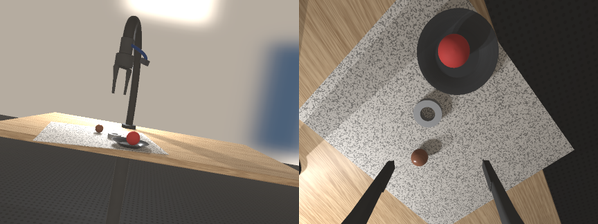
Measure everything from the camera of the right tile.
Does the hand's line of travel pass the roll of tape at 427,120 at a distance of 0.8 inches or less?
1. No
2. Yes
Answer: 1.
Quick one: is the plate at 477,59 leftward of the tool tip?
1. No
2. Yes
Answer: 1.
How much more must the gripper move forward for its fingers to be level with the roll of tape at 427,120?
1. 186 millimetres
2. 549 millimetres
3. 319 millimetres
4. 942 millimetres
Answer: 1.
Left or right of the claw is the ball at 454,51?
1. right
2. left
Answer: 1.
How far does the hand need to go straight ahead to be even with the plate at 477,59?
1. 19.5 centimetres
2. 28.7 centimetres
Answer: 1.
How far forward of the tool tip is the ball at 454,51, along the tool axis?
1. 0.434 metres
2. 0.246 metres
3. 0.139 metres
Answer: 3.
